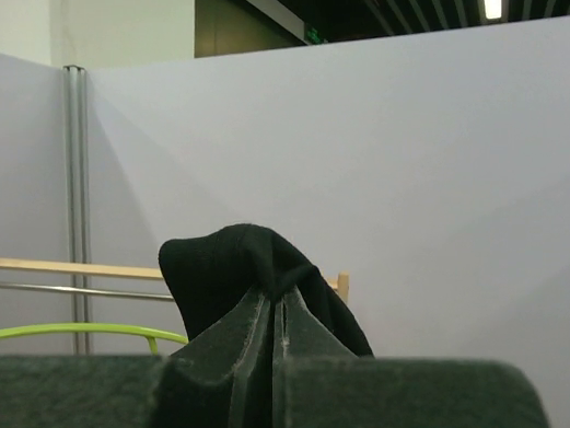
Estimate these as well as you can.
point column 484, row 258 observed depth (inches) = 23
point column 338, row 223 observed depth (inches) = 27
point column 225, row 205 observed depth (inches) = 31
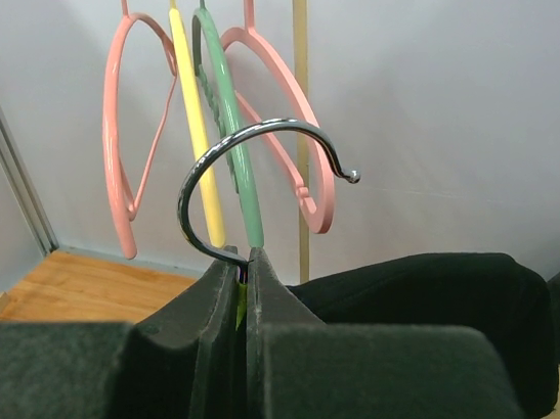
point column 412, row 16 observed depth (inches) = 20
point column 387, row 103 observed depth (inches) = 22
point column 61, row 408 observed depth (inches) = 1
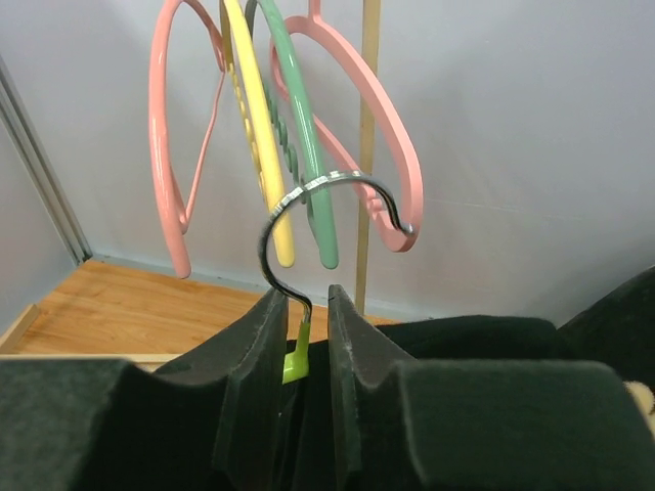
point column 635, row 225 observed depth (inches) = 21
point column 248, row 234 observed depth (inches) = 29
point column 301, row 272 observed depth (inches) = 30
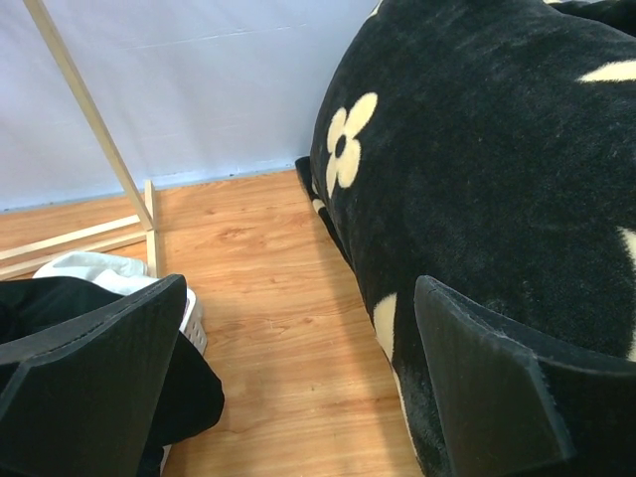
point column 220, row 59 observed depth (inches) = 24
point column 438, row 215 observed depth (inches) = 10
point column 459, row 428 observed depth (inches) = 4
